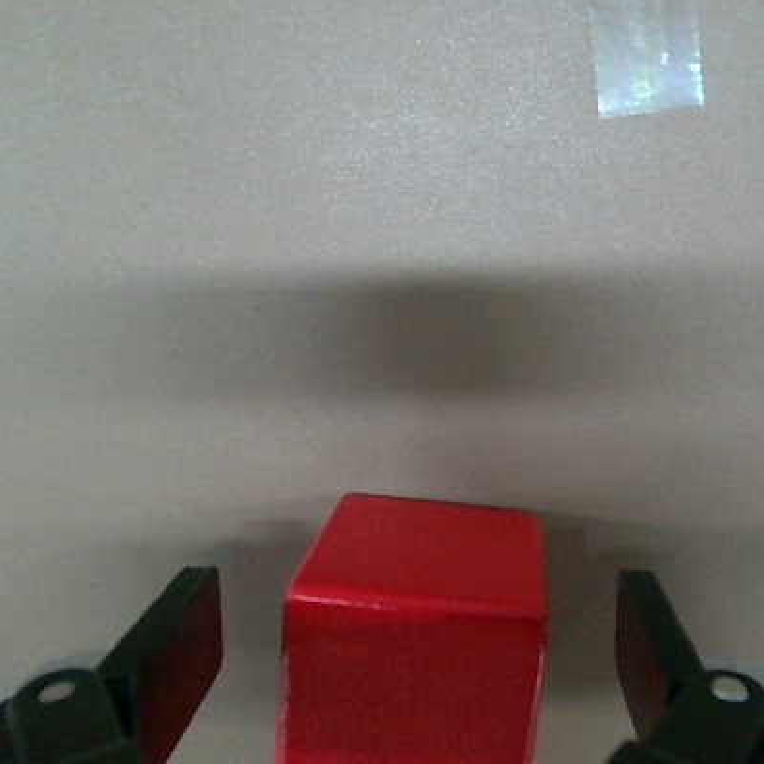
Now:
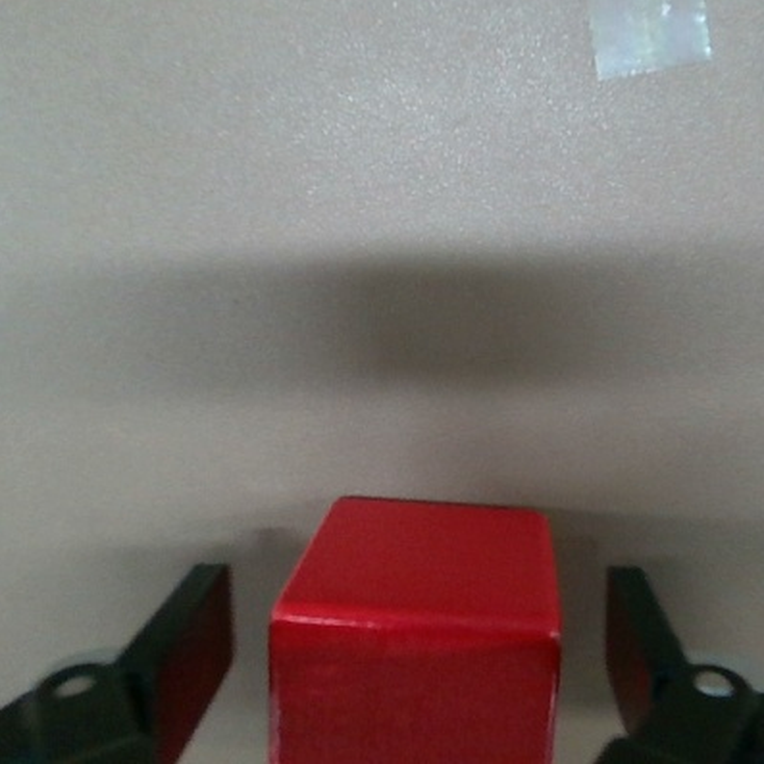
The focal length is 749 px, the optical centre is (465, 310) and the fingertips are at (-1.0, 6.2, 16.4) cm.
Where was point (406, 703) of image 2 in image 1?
[405, 679]
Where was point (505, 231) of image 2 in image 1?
[509, 253]
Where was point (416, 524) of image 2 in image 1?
[417, 519]
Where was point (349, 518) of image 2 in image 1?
[355, 512]
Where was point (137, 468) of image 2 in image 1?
[156, 461]
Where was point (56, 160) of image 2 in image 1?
[99, 171]
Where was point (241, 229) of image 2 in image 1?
[266, 242]
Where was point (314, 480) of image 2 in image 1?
[323, 476]
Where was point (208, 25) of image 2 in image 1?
[245, 53]
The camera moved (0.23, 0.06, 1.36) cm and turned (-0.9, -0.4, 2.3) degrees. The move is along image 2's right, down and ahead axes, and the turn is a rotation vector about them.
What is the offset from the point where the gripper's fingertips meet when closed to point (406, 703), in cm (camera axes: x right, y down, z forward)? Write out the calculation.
In image 1: (405, 679)
Lens distortion: small
Corrected for the turn = (405, 679) rotated by (0.9, 0.4, -2.3) degrees = (425, 666)
Disparity in y = 666 - 703 = -37 px
Pixels from centre = 666 - 310 = 356 px
Depth = (focal length * move down - pixels from centre * move ahead) / disparity = (749 * 0.06 - 356 * 1.36) / (-37) = (44.94 - 484.16) / (-37) = -439.22 / (-37) = 11.9 cm
Right of the camera = (x - centre x) * depth / focal length = (406 - 465) * 11.9 / 749 = -0.9 cm
Down from the camera = (y - centre y) * depth / focal length = (703 - 310) * 11.9 / 749 = 6.2 cm
From the fingertips = (right, down, depth) - fingertips = (-0.9, 6.2, 11.9) - (-1.0, 6.2, 16.4) = (0.1, 0.0, -4.5) cm
Between the fingers? maybe
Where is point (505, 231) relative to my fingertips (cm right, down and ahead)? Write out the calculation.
In image 1: (509, 253)
Lens distortion: small
Corrected for the turn = (509, 253) rotated by (0.9, 0.4, -2.3) degrees = (512, 239)
Disparity in y = 239 - 231 = 8 px, too small to triangulate
Depth ~ 16.0 cm
Right of the camera = (x - centre x) * depth / focal length = (505 - 465) * 16.0 / 749 = 0.9 cm
Down from the camera = (y - centre y) * depth / focal length = (231 - 310) * 16.0 / 749 = -1.7 cm
From the fingertips = (right, down, depth) - fingertips = (0.9, -1.7, 16.0) - (-1.0, 6.2, 16.4) = (1.9, -7.9, -0.4) cm
Between the fingers? no
